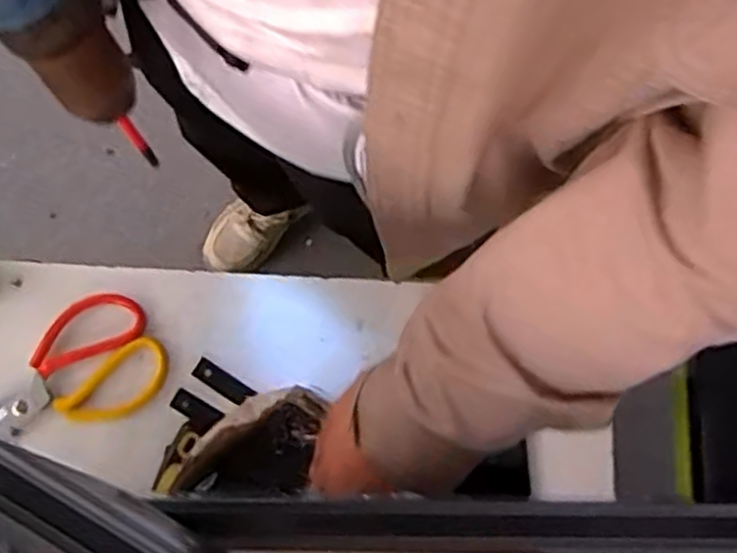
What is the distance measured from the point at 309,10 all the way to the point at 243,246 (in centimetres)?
97.7

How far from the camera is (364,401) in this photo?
1.460 ft

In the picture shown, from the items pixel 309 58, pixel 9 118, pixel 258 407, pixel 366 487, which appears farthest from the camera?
pixel 9 118

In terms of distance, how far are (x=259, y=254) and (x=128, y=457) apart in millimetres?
621

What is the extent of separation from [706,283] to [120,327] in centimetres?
48.9

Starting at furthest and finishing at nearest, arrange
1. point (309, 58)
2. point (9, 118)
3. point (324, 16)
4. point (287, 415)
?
1. point (9, 118)
2. point (287, 415)
3. point (309, 58)
4. point (324, 16)

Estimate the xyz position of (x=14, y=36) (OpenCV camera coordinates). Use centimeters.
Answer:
(-15.4, -10.4, 31.9)

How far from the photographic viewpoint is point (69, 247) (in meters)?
1.265

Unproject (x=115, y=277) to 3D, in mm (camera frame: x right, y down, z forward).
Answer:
(-226, 1, 658)

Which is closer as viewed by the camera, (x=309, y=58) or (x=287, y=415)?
(x=309, y=58)

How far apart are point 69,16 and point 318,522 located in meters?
0.258

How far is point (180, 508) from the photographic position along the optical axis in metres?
0.352

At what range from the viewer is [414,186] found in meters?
0.409

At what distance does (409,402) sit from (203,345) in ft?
0.952

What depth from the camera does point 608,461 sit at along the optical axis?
2.156 feet

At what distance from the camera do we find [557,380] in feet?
1.234

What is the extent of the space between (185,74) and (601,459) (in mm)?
466

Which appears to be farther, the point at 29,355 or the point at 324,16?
the point at 29,355

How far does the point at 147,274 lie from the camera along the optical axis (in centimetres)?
66.3

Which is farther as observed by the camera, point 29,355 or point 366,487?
point 29,355

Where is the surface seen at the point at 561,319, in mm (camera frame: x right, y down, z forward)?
(88, 20, 352)

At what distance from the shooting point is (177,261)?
1.265 metres

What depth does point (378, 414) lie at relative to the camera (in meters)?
0.433
